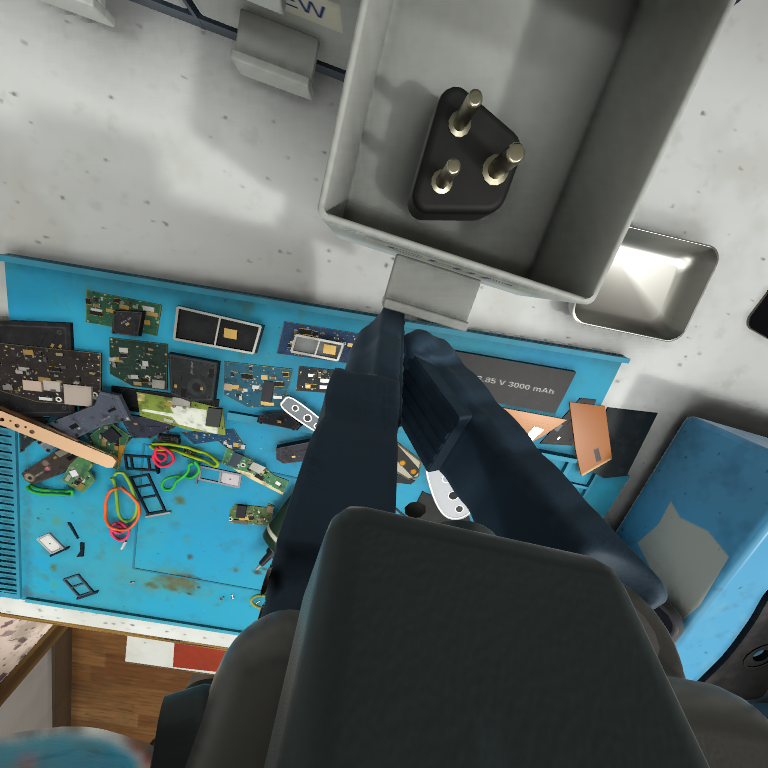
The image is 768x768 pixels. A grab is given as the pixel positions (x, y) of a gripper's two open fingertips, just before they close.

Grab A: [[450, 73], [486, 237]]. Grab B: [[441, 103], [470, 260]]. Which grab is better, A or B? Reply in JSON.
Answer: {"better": "A", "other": "blocked"}

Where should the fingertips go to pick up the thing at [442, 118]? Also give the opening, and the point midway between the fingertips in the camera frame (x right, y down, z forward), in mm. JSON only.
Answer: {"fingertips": [[409, 117], [516, 202]], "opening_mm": 52, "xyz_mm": [31, -85, 127]}

